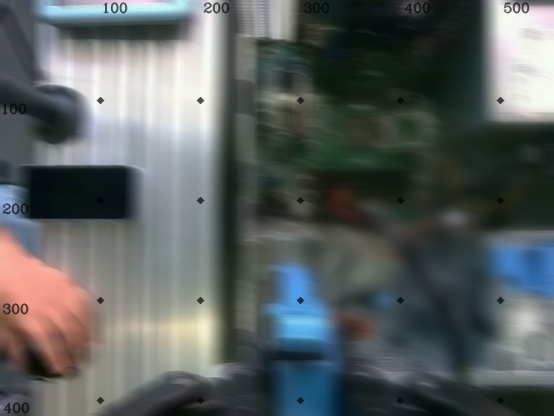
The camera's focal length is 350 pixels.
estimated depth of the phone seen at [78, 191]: 47.6 centimetres
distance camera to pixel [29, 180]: 47.7 centimetres
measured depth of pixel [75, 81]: 48.9 centimetres
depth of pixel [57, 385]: 47.4 centimetres
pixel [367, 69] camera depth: 47.0 centimetres
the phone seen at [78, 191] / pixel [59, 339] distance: 19.4 centimetres
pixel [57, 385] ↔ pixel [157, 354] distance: 14.5 centimetres
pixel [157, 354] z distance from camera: 47.8 centimetres
